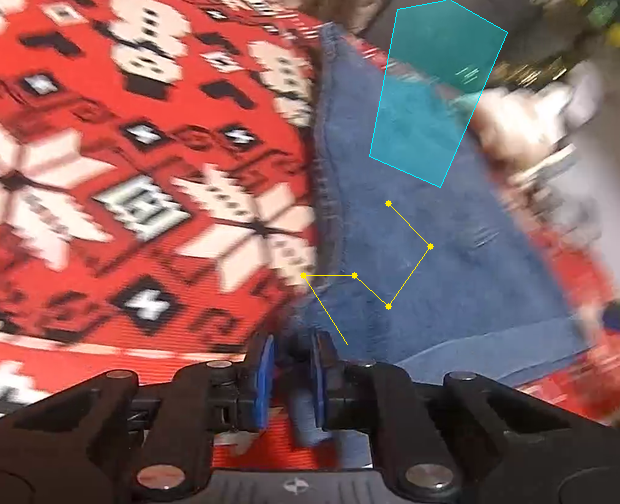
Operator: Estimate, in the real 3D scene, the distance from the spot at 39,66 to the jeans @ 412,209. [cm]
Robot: 27.8
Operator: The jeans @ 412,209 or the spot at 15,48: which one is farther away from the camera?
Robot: jeans @ 412,209
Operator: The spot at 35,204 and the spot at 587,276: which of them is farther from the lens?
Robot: spot at 587,276
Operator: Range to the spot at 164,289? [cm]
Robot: 19.7
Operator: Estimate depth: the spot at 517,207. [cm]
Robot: 53.6
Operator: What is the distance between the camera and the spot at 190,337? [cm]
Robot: 19.1
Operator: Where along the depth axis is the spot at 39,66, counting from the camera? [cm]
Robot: 22.4
